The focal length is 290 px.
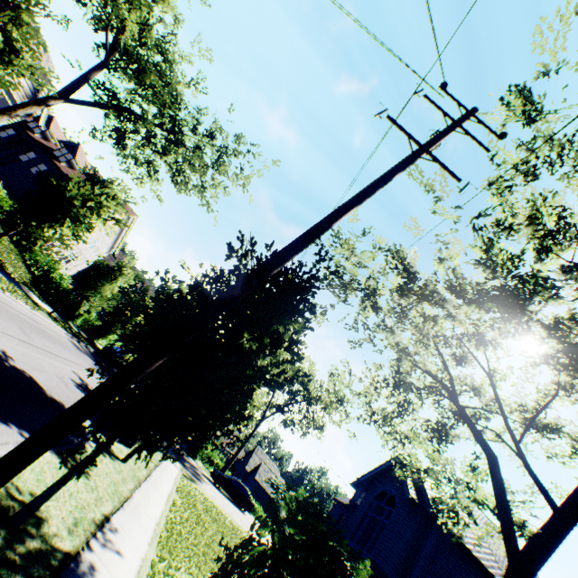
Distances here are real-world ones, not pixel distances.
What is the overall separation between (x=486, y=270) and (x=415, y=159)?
3601 mm

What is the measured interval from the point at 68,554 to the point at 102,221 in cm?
1378

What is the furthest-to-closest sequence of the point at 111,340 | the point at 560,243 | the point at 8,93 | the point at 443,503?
the point at 111,340, the point at 8,93, the point at 443,503, the point at 560,243

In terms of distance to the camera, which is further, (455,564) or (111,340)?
(111,340)

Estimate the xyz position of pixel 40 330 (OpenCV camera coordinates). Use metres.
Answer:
(-12.40, 2.09, 14.41)

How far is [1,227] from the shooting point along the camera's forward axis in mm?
23172

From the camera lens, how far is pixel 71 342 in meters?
19.6

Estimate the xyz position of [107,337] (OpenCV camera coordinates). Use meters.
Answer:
(-20.50, 5.44, 32.56)

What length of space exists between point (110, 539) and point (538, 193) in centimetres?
1299

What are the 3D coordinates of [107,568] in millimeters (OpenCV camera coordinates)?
(-3316, 5119, 5293)

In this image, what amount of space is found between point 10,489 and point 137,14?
2193cm

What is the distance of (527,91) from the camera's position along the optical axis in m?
6.61

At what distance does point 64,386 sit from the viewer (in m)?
11.2

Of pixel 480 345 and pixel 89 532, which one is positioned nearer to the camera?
pixel 89 532

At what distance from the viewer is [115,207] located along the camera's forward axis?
48.1ft

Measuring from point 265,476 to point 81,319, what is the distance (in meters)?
32.6

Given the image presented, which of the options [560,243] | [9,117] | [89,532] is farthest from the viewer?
[9,117]

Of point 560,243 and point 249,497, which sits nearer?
point 560,243

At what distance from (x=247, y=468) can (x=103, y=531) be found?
49935mm

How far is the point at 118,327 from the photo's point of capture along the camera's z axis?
85.4 feet

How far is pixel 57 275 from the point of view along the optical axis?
24.2 metres

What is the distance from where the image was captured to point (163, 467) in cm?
1511

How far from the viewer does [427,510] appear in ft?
47.3
